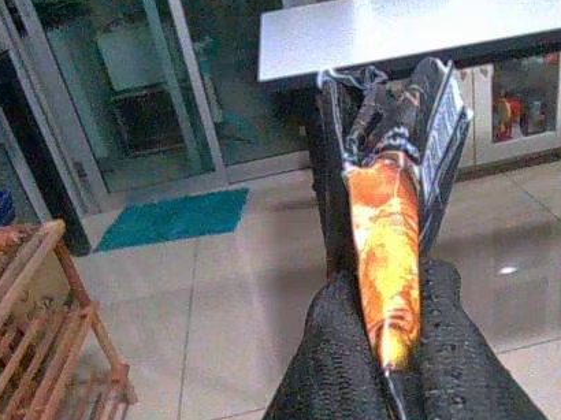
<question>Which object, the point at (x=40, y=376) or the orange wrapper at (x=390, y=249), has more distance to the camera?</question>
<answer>The point at (x=40, y=376), I'd say.</answer>
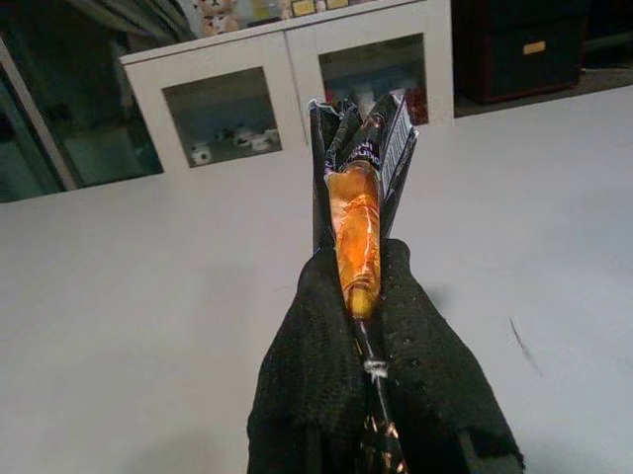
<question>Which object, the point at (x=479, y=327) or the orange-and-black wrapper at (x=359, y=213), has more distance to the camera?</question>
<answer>The point at (x=479, y=327), I'd say.</answer>
